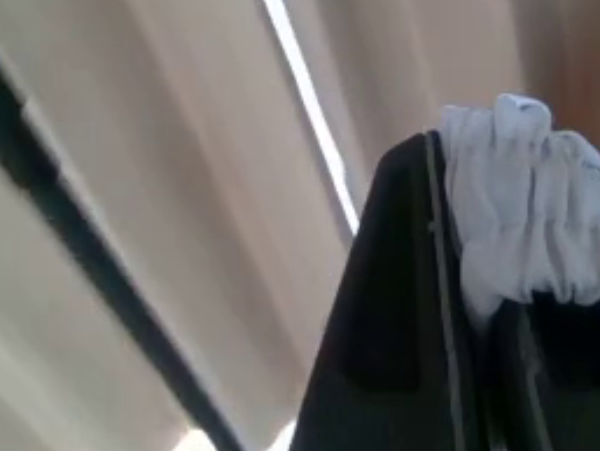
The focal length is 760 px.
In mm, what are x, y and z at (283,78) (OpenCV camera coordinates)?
(-12, -122, 632)

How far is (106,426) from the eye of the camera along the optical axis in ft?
2.963

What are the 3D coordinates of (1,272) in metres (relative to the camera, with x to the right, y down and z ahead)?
(-0.261, 0.040, 0.712)

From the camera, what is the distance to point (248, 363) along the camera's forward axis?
0.879 meters

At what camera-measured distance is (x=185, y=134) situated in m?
0.655

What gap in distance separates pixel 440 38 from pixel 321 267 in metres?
0.284

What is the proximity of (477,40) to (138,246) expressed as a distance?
36.2 cm

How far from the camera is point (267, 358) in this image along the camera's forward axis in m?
0.882

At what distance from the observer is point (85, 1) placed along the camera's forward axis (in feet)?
1.850

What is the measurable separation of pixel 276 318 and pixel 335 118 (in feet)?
0.865

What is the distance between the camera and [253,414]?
3.091ft

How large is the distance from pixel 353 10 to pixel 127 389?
48.1 cm

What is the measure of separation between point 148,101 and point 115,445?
47.7 cm

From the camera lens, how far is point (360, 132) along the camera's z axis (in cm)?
68.6

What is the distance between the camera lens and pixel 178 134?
0.654 m

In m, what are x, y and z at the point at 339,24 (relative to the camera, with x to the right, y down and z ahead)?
(0.033, -0.162, 0.605)

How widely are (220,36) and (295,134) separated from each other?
11.7cm

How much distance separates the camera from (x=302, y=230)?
2.464 ft
